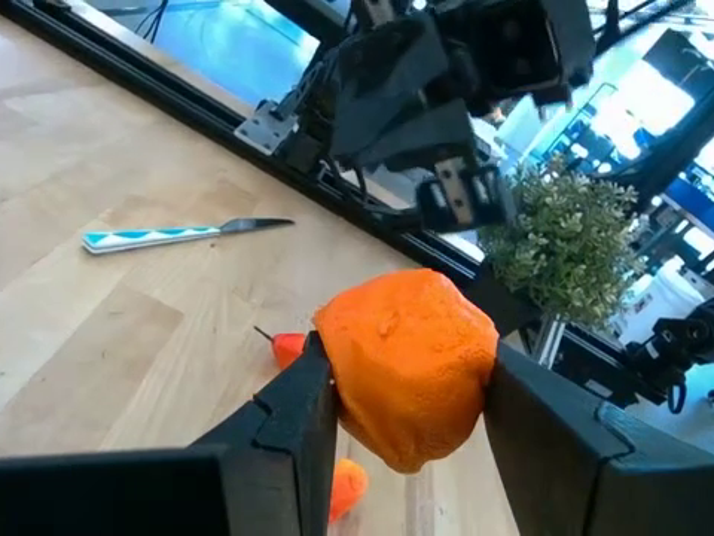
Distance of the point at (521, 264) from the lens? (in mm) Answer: ~450 millimetres
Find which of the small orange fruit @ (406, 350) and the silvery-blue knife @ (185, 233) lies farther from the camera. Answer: the silvery-blue knife
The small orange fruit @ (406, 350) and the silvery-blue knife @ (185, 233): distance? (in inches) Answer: ~13.7 inches
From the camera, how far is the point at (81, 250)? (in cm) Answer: ~33.3 centimetres
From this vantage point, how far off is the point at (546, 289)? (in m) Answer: ~0.460 metres
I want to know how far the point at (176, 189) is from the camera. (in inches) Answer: ~17.8 inches
